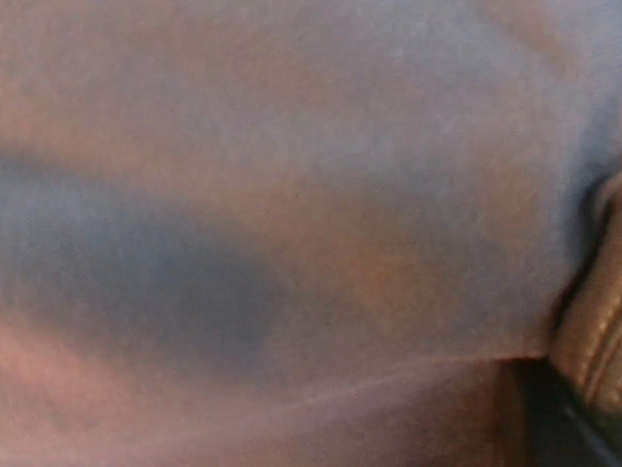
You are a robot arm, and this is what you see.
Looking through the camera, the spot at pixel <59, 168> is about 4.4 inches away.
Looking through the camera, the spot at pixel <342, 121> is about 4.5 inches away.
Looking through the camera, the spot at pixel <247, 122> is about 4.5 inches away.
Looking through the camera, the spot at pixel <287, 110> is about 4.5 inches away.
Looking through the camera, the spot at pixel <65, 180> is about 4.5 inches away.
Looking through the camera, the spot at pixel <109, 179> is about 4.5 inches away.
